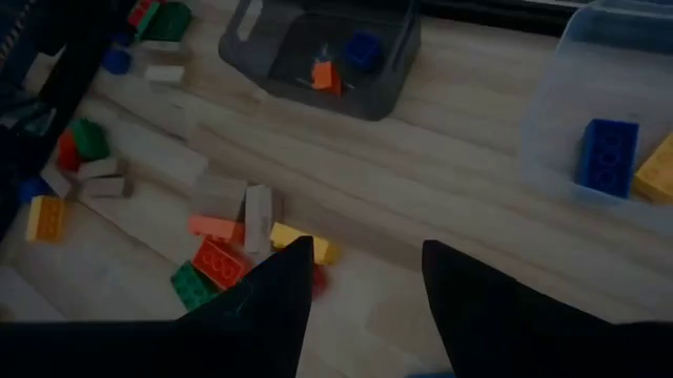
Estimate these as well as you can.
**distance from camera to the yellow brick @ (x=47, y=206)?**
around 48.7 cm

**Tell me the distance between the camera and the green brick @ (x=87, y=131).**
around 49.4 cm

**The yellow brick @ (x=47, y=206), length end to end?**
around 6.3 cm

